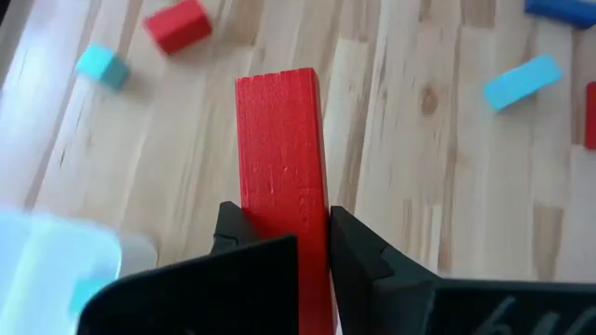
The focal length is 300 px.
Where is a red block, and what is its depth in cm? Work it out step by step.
Position in the image: (280, 134)
Opposite edges: (242, 206), (326, 201)
Size in pixels = √((326 − 242)² + (206 − 201)²) = 84 px
Real size ≈ 2.7 cm
Distance = focal length × real size ÷ size in pixels = 300 × 2.7 ÷ 84 = 9.6 cm
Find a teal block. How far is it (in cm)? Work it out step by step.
Position in the image: (524, 79)
Opposite edges: (515, 68), (528, 94)
Size in pixels = √((528 − 515)² + (94 − 68)²) = 29 px
Real size ≈ 2.9 cm
Distance = focal length × real size ÷ size in pixels = 300 × 2.9 ÷ 29 = 30.0 cm
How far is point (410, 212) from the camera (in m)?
0.30
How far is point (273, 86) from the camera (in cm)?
9.8
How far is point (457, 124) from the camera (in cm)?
31.9
